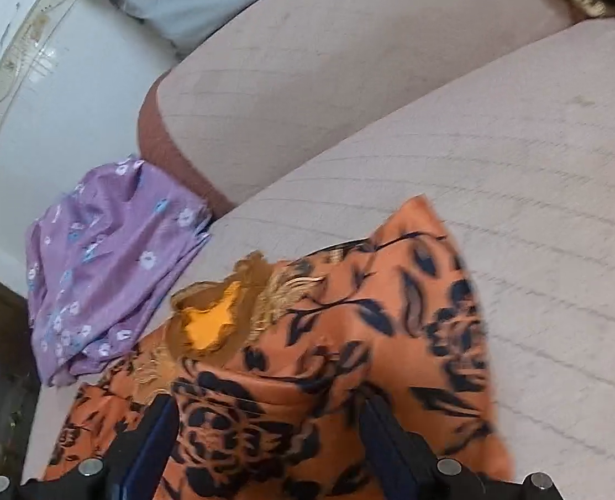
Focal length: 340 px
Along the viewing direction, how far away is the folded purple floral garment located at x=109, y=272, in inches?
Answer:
About 16.3 in.
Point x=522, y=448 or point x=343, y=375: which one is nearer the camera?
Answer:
Point x=522, y=448.
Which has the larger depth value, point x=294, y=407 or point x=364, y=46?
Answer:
Point x=364, y=46.
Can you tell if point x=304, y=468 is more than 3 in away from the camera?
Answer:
Yes.
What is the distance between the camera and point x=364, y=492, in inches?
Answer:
About 5.5 in.
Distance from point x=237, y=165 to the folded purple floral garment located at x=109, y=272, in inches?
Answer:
About 9.2 in.
